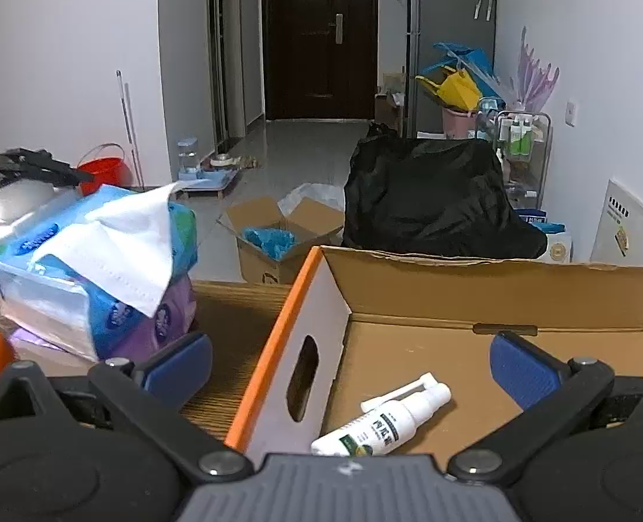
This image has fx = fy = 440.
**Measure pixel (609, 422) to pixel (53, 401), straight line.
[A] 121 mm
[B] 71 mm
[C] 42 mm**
[A] 121 mm

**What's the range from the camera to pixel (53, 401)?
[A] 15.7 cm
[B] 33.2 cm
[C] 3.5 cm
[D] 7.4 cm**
[D] 7.4 cm

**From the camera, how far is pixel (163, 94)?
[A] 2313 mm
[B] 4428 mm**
[A] 2313 mm

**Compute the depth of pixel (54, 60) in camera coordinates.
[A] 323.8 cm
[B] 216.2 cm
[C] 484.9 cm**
[B] 216.2 cm

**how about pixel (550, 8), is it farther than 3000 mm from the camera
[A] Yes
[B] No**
[B] No

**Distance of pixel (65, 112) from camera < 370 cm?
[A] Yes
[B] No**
[A] Yes

